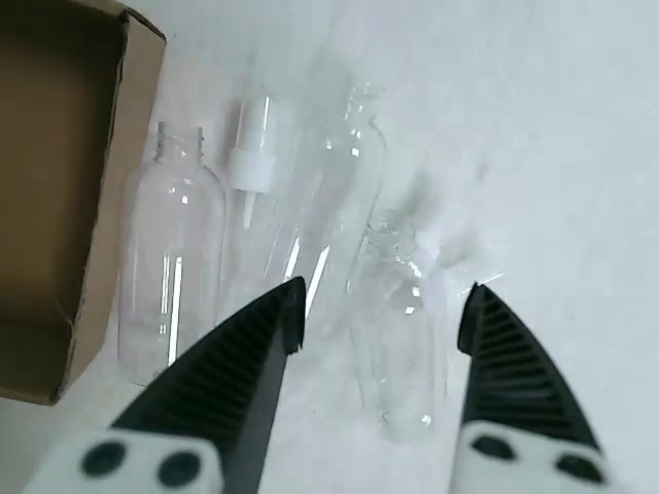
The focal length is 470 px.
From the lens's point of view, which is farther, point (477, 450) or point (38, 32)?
point (38, 32)

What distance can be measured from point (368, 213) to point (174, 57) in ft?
0.350

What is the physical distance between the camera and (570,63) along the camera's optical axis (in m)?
0.201

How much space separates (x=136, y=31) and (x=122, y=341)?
0.144 metres

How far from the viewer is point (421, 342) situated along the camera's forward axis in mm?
238

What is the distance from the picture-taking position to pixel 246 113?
0.202 metres

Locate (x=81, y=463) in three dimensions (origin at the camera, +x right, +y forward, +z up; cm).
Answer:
(-3.7, 7.2, -3.4)

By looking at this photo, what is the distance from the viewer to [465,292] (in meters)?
0.230

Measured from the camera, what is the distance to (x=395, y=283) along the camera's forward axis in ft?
0.745

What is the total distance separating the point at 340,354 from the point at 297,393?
3.2 centimetres

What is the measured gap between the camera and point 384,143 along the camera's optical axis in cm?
20.7

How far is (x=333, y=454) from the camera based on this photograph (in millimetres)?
255

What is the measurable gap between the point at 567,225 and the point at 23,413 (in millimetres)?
284

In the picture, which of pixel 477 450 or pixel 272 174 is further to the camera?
pixel 272 174

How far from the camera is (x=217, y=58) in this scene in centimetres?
19.6

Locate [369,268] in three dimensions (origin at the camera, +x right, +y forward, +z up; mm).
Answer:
(22, 223, -13)

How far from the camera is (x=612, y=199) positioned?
21.8cm

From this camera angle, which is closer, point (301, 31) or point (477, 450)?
point (477, 450)

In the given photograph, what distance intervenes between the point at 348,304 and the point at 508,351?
12.9cm

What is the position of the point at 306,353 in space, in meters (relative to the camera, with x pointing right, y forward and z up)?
(-0.009, 0.236, -0.057)

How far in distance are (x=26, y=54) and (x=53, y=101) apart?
0.071ft
